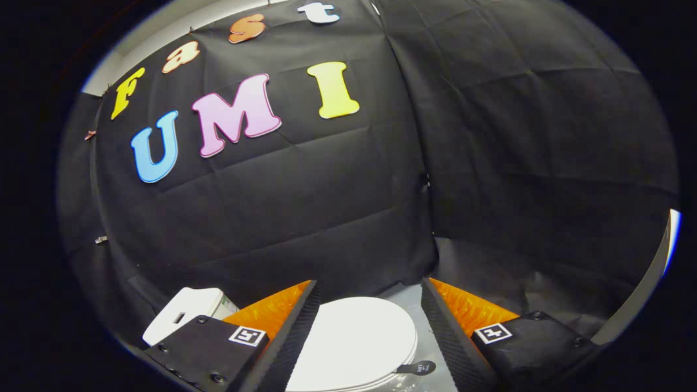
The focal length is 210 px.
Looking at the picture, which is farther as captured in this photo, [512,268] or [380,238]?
[380,238]

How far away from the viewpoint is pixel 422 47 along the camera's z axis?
2.036ft

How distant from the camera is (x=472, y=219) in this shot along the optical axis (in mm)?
789

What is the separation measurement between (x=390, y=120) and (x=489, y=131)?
1.469ft

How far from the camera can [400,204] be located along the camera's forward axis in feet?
3.203

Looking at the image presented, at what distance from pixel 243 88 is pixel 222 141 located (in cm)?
28.5

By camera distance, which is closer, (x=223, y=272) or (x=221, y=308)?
(x=221, y=308)

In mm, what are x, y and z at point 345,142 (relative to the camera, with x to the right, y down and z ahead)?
(-14, -255, 864)

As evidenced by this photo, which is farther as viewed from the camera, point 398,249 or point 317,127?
point 398,249

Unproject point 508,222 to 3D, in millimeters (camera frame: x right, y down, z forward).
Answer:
(588, 118, 612)

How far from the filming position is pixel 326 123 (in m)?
0.831

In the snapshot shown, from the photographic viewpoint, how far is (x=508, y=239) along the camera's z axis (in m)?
0.626

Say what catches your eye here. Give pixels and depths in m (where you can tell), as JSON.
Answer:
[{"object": "white toilet lid", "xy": [353, 344]}, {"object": "black cloth wall", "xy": [339, 216], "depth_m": 0.925}]

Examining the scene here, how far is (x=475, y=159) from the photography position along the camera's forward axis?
0.668 m

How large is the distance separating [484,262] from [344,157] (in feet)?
2.750

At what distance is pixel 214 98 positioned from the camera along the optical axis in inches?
27.80

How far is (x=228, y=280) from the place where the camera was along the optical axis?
876 mm

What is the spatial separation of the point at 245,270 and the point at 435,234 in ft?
3.315
